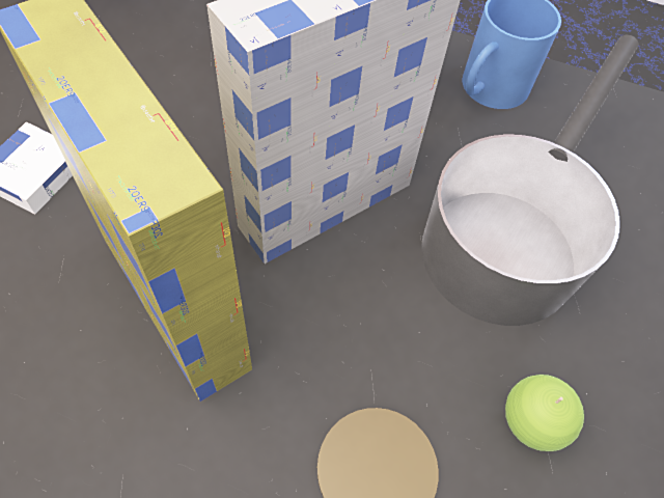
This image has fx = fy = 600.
Give an estimate of the distance between the spot at pixel (560, 439) and the pot near (524, 217).
about 257mm
For the log: distance between the mug near (509, 52) and the box near (137, 185)?
about 511mm
Which one is more in the foreground, the pot near (524, 217) or the box near (137, 185)?
the box
Range to the spot at pixel (522, 50)?
about 676mm
